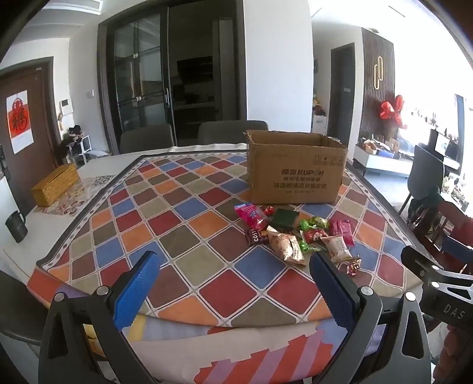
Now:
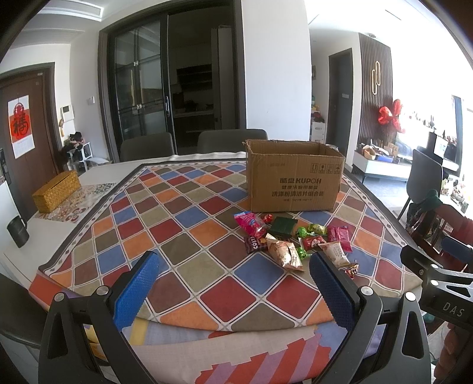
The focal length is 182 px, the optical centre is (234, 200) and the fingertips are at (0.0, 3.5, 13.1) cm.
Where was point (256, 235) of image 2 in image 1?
[257, 227]
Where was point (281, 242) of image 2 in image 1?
[282, 235]
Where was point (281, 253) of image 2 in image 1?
[283, 246]
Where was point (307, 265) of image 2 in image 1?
[308, 262]
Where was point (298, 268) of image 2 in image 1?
[300, 261]
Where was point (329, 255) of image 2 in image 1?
[331, 248]
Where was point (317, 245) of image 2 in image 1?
[319, 238]
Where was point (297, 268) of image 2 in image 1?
[299, 262]
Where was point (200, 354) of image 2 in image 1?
[199, 351]
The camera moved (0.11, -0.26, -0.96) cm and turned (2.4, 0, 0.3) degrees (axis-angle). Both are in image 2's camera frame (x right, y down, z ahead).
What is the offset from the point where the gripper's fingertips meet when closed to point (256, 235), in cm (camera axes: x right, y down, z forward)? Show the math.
Same point in image 1: (257, 227)
Lens distortion: small
Corrected for the turn = (257, 227) rotated by (-2.4, 0, -0.3) degrees = (257, 235)
Shift in x = 257 − 256 = 1 px, too small to triangulate
Depth by eye ≈ 35.5 cm
Right of the camera = (x − centre x) × depth / focal length = (256 − 234) × 35.5 / 182 = 4.3 cm
Down from the camera = (y − centre y) × depth / focal length = (235 − 200) × 35.5 / 182 = 6.8 cm
Offset = (right, down, depth) − fingertips = (4.3, 6.8, 35.5) − (0.0, 3.5, 13.1) = (4.3, 3.3, 22.4) cm
Between the fingers? no
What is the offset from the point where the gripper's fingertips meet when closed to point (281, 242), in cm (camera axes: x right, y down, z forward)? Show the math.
Same point in image 1: (282, 235)
Lens distortion: small
Corrected for the turn = (282, 235) rotated by (-2.4, 0, -0.3) degrees = (283, 243)
Shift in x = 283 − 281 = 2 px, too small to triangulate
Depth by eye ≈ 30.2 cm
Right of the camera ≈ 8.1 cm
Down from the camera ≈ 7.2 cm
Offset = (right, down, depth) − fingertips = (8.1, 7.2, 30.2) − (0.0, 3.5, 13.1) = (8.1, 3.7, 17.1) cm
Between the fingers? no
